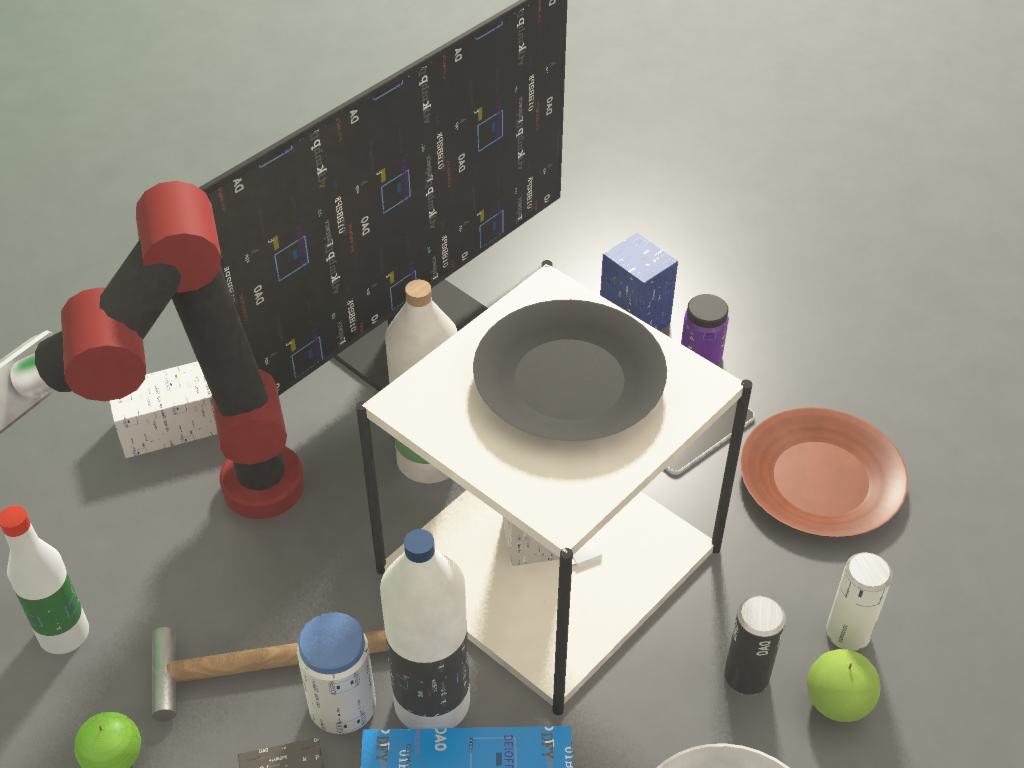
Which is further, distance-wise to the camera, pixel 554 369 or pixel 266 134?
pixel 266 134

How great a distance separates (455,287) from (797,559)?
65.7 cm

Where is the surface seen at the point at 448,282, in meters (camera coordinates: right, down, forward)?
(-0.095, -0.152, 2.043)

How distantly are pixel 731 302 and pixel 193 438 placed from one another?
80.3 centimetres

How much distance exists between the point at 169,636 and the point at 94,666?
9.5cm

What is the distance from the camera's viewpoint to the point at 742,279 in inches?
81.23

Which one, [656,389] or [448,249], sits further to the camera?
[448,249]

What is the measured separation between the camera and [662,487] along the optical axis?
1.794m

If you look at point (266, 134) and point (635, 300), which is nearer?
point (635, 300)

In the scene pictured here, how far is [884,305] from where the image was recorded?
6.646 ft

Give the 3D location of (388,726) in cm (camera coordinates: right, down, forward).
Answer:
(-14.1, 39.1, 155.9)

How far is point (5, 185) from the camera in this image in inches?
87.03

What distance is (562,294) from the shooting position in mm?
1593

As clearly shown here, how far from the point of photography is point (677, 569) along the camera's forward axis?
1.687 m

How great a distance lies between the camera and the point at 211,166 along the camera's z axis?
224.4cm

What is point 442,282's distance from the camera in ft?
6.704

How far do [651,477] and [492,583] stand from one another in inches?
13.32
